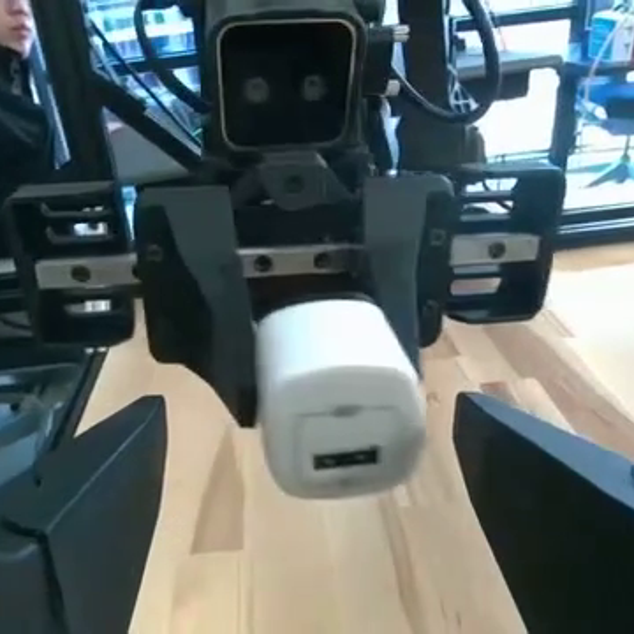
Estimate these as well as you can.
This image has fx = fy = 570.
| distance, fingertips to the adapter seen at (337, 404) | 9 mm. |
